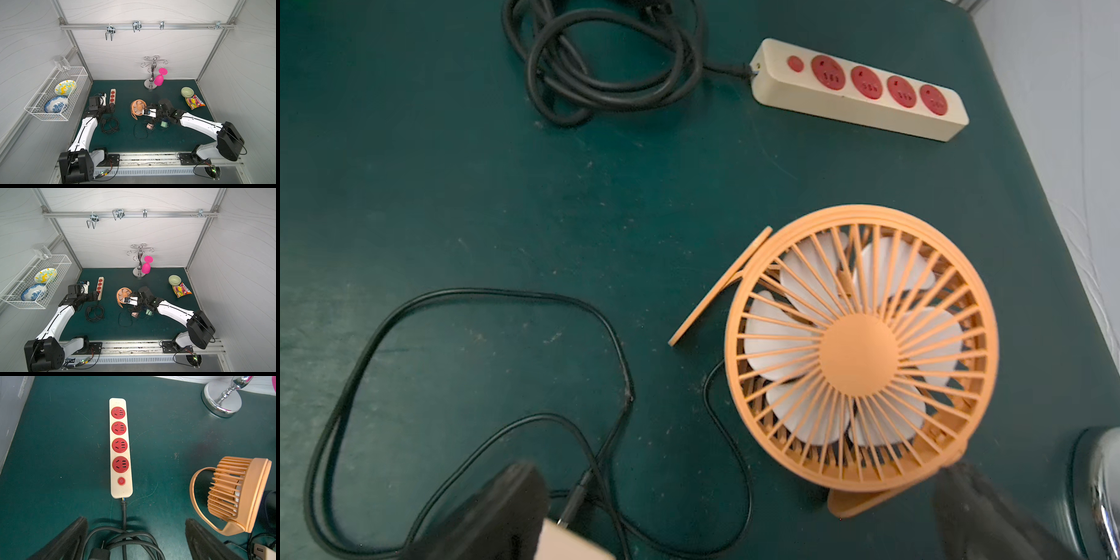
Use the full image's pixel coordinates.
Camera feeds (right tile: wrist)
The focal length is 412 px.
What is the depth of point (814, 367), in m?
0.191
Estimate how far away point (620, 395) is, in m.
0.240
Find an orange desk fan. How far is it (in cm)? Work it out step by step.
Location: (858, 348)
Endpoints: (763, 447), (954, 246)
Size in the image = √((954 − 763)² + (447 − 246)²) = 277 px
Real size ≈ 12.2 cm
Distance = focal length × real size / size in the image = 412 × 12.2 / 277 = 18.1 cm
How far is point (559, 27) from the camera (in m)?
0.291
